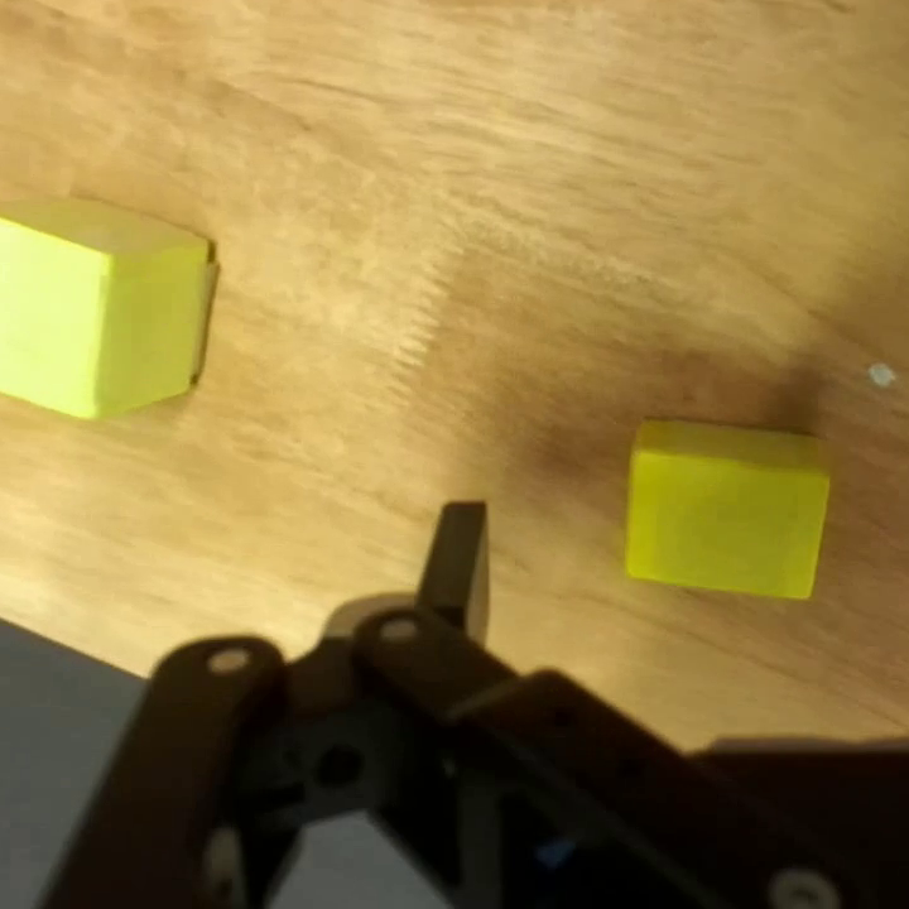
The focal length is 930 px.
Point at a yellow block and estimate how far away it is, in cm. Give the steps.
Pixel: (729, 519)
Edges: (627, 497), (824, 520)
Apparent size = √((824 − 627)² + (520 − 497)²) = 198 px
Actual size ≈ 3.7 cm
Depth = focal length × actual size / apparent size = 930 × 3.7 / 198 = 17.4 cm
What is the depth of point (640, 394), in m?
0.190
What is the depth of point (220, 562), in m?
0.221
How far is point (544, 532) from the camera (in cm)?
20.5
